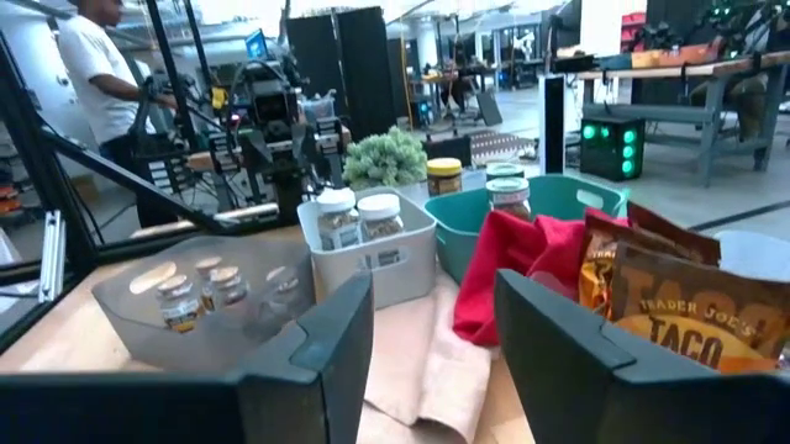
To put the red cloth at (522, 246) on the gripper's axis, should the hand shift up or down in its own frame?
It's down in the gripper's frame.
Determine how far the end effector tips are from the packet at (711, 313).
180 mm, roughly.
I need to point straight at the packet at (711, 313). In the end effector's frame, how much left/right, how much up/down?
You'd move 152 mm to the right and 59 mm down.
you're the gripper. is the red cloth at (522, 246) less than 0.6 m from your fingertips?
Yep.
